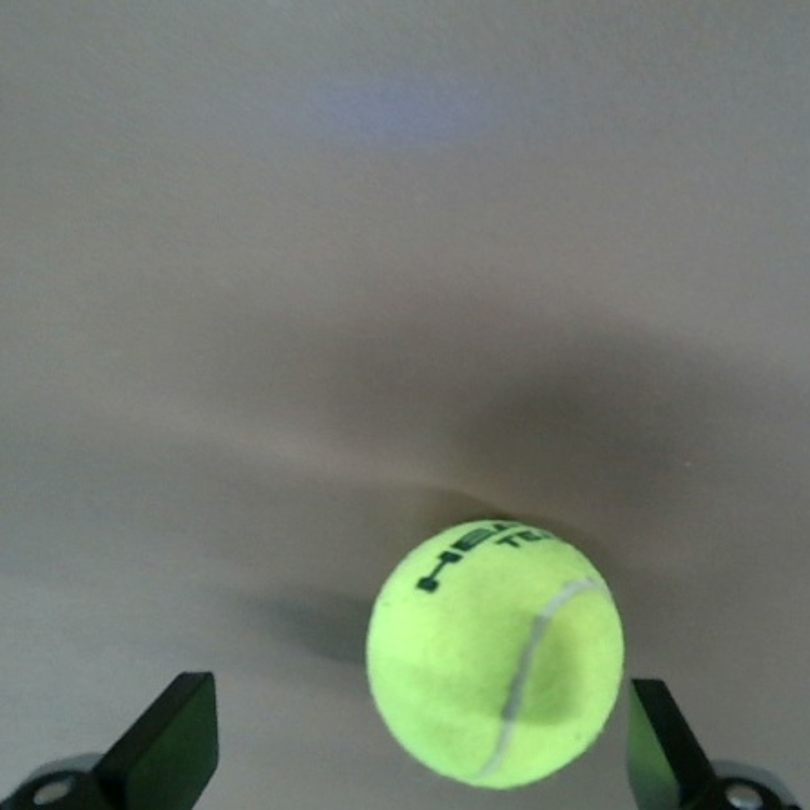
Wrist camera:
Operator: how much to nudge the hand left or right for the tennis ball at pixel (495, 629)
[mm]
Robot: right: 15 mm
